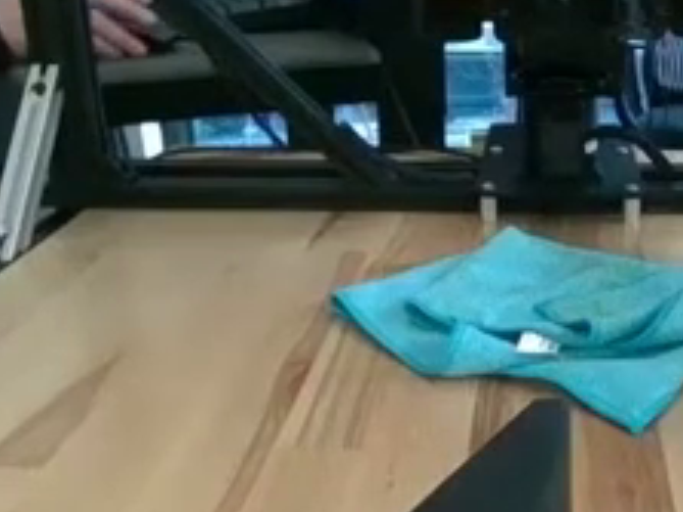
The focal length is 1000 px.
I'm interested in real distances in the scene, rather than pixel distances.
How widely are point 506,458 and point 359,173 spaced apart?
706 millimetres

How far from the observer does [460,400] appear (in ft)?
1.622

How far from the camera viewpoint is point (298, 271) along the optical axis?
0.674 m

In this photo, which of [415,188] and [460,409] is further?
[415,188]

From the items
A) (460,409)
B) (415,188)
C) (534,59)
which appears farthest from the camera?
(415,188)

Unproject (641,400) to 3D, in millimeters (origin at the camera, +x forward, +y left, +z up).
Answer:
(462, -144, -70)

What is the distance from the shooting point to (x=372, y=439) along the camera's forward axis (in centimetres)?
46.9

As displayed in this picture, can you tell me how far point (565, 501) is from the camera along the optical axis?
0.083 metres

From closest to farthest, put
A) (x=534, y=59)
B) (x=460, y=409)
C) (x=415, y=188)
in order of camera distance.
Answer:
1. (x=460, y=409)
2. (x=534, y=59)
3. (x=415, y=188)

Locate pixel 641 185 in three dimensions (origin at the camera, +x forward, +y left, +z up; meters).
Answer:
(0.728, -0.226, 0.054)

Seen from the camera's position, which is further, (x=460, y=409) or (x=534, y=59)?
(x=534, y=59)

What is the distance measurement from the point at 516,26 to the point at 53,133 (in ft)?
1.216

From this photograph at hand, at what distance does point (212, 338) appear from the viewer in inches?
23.06

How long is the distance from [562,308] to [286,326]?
0.160 m

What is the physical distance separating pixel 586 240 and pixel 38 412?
0.365 m

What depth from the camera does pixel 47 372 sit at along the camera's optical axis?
0.564 metres

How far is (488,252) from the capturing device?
0.628 m

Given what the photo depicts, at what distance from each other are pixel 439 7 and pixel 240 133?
53.1 centimetres

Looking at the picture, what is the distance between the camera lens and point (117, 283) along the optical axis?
676mm

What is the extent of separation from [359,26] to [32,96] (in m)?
0.459

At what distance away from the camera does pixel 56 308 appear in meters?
0.645

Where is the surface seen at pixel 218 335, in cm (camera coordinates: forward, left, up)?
(58.9, 6.4, -4.5)

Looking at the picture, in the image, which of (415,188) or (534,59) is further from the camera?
(415,188)
